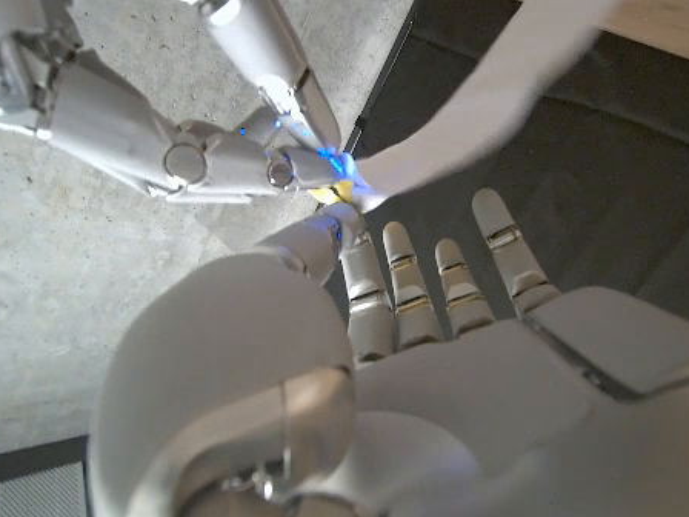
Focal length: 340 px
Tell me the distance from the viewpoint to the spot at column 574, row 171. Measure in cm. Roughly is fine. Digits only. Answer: 50
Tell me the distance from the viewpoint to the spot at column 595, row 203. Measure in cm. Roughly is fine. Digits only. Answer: 48
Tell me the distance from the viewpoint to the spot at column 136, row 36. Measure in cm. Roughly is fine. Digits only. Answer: 64
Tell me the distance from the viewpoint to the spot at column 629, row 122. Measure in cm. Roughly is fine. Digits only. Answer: 46
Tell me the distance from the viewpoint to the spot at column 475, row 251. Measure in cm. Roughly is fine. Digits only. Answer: 60
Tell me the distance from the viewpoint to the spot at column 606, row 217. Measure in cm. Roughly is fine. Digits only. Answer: 46
